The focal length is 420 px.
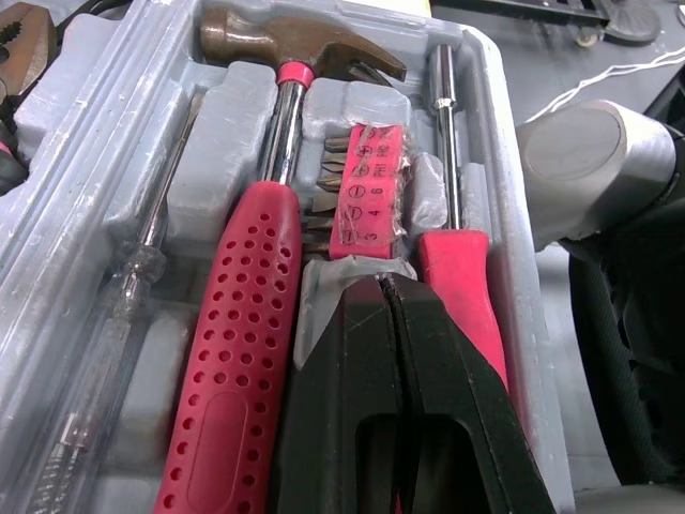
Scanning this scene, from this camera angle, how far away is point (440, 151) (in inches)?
5.50

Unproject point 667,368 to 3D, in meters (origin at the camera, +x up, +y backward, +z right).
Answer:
(-0.057, -0.211, 0.163)

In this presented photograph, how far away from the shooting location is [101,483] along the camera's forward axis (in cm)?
8.4

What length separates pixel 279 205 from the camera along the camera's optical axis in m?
0.11

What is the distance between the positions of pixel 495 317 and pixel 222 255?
6.8cm

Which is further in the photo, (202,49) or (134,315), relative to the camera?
(202,49)

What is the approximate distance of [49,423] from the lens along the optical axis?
8.5cm

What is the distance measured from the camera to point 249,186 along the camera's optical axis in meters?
0.11

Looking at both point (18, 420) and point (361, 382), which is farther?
point (18, 420)

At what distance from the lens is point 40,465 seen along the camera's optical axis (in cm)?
8.1

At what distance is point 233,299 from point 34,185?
0.06 metres

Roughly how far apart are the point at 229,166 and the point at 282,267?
0.113 feet

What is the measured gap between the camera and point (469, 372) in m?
0.06

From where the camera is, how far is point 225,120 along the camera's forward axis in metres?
0.12

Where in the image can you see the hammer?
(280, 138)

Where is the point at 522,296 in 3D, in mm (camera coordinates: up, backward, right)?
(-10, -109, 46)

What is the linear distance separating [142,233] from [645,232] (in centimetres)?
25.8

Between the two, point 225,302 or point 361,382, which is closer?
point 361,382
